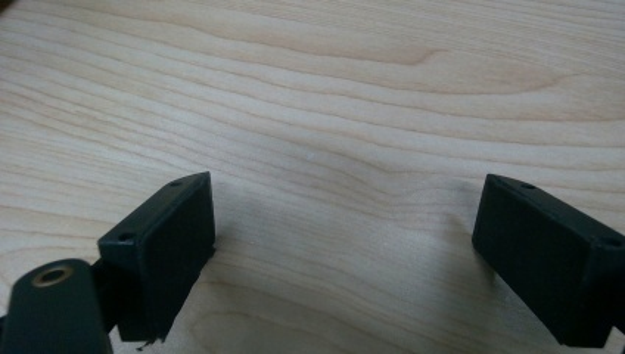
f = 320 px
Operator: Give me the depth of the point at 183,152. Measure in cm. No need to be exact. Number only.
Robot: 12
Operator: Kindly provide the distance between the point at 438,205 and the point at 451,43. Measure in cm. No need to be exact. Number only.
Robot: 8
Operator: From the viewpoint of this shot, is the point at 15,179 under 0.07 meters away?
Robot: nope
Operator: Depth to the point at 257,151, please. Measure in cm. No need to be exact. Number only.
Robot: 12
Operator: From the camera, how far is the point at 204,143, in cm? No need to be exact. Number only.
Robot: 12
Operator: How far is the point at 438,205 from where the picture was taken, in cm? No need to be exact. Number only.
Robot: 11
